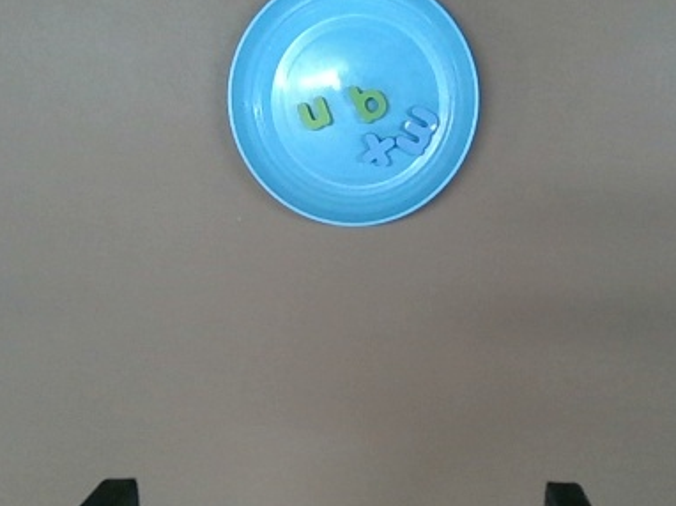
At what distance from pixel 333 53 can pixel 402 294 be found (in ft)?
0.688

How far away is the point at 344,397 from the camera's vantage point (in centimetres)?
62.1

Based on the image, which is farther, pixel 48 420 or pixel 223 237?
pixel 48 420

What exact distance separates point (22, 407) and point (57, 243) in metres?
0.163

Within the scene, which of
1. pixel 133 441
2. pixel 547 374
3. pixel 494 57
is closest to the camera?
pixel 494 57

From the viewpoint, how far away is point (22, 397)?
2.130ft

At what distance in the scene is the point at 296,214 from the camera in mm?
592

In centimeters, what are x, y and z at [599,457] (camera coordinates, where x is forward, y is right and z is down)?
(61.1, 24.0, 18.8)

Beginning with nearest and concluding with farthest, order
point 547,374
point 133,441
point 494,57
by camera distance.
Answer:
point 494,57 → point 547,374 → point 133,441

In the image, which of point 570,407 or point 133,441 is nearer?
point 570,407

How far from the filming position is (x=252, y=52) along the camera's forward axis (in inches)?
21.77

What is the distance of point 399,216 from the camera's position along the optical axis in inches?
21.96

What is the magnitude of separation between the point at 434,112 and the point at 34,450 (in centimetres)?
48.2

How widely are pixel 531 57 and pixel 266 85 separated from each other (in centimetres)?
21.7

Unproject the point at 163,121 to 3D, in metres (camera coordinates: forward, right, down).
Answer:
(0.588, -0.145, -0.111)

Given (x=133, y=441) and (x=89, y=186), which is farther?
(x=133, y=441)

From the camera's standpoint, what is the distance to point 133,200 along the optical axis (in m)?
0.603

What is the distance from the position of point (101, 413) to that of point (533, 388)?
39.6 centimetres

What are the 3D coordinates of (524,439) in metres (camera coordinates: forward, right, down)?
(0.614, 0.171, 0.171)

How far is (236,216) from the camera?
23.53 inches

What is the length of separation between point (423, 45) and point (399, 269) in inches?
7.38

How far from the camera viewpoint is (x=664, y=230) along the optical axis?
56.7 cm

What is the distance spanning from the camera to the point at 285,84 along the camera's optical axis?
564 mm
